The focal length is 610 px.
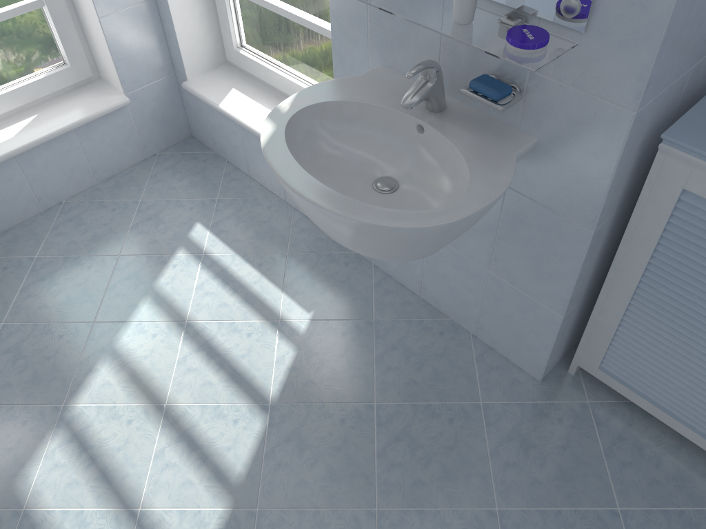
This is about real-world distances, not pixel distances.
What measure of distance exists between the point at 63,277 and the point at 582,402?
75.3 inches

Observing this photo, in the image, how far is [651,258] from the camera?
1517 millimetres

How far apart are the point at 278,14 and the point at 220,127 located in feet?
1.96

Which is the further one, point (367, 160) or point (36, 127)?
point (36, 127)

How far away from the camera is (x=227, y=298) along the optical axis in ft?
7.36

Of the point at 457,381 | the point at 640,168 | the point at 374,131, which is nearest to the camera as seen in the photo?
the point at 640,168

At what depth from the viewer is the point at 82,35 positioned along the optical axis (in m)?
2.55

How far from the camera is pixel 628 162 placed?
138cm

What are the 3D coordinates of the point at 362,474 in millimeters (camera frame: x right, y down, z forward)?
(29, 610, 1770)

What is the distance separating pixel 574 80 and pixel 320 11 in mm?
1101

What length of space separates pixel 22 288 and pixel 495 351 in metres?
1.76

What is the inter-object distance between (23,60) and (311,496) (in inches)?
79.6

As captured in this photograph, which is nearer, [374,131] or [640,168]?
[640,168]

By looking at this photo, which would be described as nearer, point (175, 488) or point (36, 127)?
point (175, 488)

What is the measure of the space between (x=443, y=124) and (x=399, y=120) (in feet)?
0.42

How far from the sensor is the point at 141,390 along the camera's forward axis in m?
1.99

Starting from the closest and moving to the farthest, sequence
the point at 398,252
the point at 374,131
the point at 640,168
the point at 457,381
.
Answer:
1. the point at 398,252
2. the point at 640,168
3. the point at 374,131
4. the point at 457,381

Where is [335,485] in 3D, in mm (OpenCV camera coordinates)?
(-50, 634, 1750)

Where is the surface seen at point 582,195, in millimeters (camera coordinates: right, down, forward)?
(541, -163, 1439)

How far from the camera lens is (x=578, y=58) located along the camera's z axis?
126cm

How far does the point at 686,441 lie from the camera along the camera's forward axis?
1810 millimetres

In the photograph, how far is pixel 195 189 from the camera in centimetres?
268

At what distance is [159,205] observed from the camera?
8.57 ft
